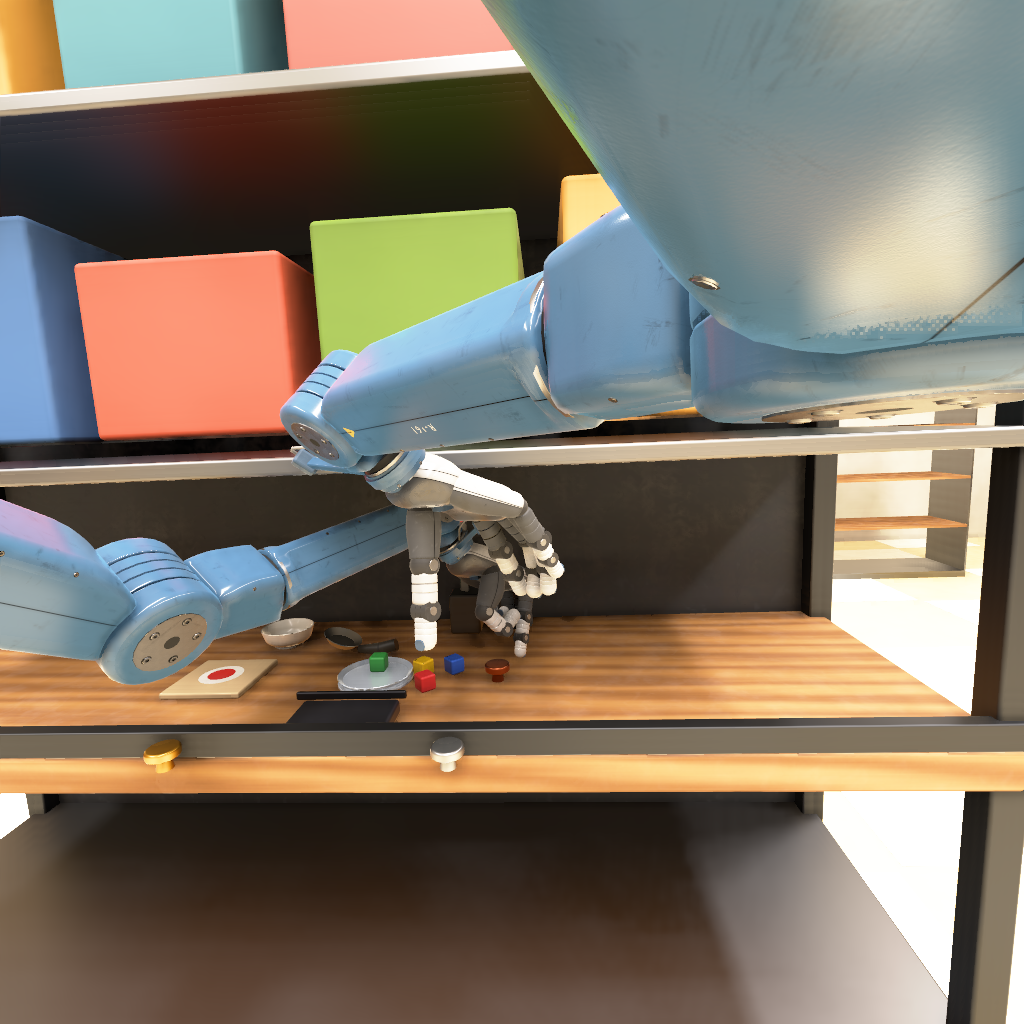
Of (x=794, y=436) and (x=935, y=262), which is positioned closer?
(x=935, y=262)

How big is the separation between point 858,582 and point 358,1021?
460.2 centimetres

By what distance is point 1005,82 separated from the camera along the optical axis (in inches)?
1.33

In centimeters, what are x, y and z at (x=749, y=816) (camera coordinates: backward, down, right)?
(-116.0, 63.7, 49.6)

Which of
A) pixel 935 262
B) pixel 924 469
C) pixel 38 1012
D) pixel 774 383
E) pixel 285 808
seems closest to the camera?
pixel 935 262

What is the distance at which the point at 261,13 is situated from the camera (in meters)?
0.694

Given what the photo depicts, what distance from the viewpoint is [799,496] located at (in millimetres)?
1102

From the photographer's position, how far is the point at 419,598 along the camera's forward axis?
590mm

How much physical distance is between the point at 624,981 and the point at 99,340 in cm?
115.1

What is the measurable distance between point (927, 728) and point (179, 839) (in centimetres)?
136.2

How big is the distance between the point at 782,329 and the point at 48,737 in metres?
0.936

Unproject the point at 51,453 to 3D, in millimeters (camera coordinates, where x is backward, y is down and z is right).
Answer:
(-1178, -124, -978)

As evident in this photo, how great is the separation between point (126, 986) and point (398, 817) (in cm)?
49.7

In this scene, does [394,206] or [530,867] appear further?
[530,867]

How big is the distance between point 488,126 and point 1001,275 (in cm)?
73.4

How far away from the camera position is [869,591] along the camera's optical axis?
4101 millimetres

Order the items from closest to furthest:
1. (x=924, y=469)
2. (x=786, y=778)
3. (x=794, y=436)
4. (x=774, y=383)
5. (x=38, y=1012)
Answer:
(x=774, y=383) < (x=794, y=436) < (x=786, y=778) < (x=38, y=1012) < (x=924, y=469)

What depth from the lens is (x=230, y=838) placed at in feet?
3.811

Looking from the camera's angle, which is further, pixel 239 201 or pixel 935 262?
pixel 239 201

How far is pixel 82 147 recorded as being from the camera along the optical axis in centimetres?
66.8

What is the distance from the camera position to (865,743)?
0.644 metres

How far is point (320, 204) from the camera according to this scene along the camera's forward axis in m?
0.860

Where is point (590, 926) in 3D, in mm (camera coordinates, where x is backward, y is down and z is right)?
(-920, 687, 130)
